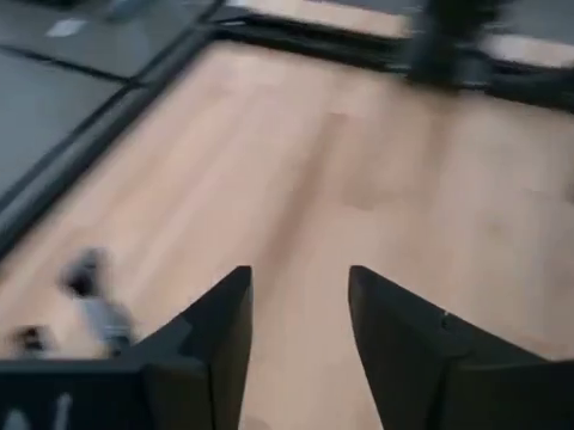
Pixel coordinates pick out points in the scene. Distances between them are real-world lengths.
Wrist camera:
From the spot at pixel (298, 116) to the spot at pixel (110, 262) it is 12.1in.
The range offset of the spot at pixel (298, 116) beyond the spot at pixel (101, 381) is 19.8in.
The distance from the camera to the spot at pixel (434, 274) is 15.4in.
